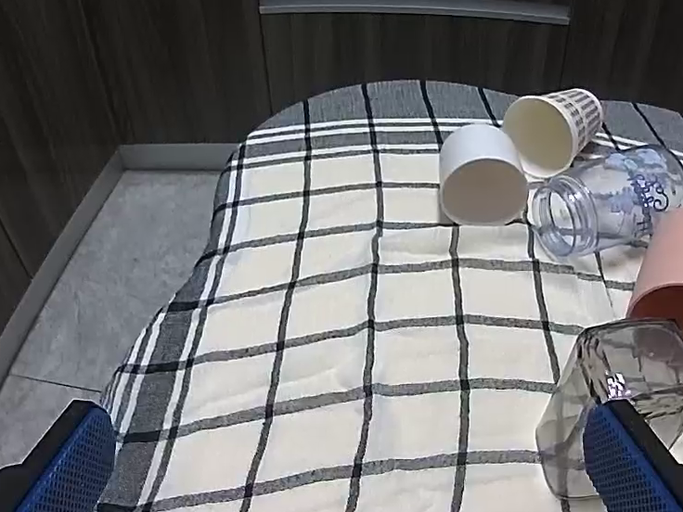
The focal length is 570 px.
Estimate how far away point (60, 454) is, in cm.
8.2
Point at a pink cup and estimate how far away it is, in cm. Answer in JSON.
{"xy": [682, 281], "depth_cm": 29.9}
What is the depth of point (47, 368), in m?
0.92
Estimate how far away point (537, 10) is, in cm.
95.7
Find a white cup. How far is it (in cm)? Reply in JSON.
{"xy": [482, 177], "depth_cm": 41.0}
